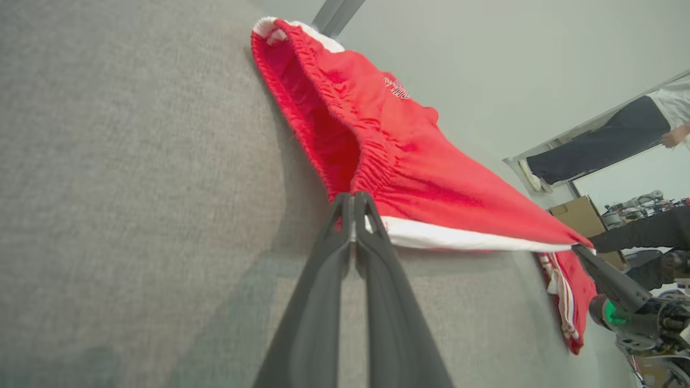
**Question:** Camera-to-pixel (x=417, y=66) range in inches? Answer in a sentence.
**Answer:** Pixel (x=417, y=66) lies at roughly 26.6 in from the camera.

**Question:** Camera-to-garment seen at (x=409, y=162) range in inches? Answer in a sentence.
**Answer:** The garment seen at (x=409, y=162) lies at roughly 8.2 in from the camera.

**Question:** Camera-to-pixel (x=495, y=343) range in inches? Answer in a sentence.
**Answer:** Pixel (x=495, y=343) lies at roughly 9.8 in from the camera.

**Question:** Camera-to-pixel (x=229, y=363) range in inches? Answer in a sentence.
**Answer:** Pixel (x=229, y=363) lies at roughly 4.6 in from the camera.

